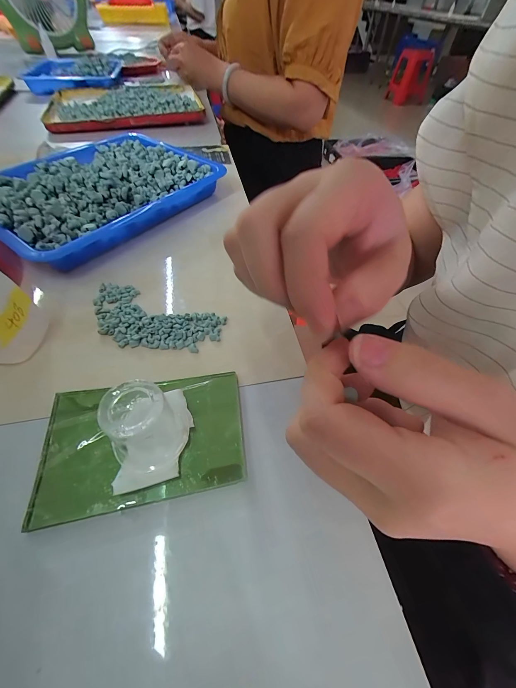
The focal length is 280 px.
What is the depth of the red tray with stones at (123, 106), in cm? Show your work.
Edge pixels: (41, 116), (202, 104)
Physical size ≈ 27.8 cm
Size in pixels = √((202 - 41)² + (116 - 104)²) = 161 px
Distance = focal length × physical size / size in pixels = 280 × 27.8 / 161 = 48.3 cm
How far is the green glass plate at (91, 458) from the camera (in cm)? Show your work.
Edge pixels: (36, 472), (244, 446)
Physical size ≈ 11.3 cm
Size in pixels = √((244 - 36)² + (472 - 446)²) = 210 px
Distance = focal length × physical size / size in pixels = 280 × 11.3 / 210 = 15.1 cm
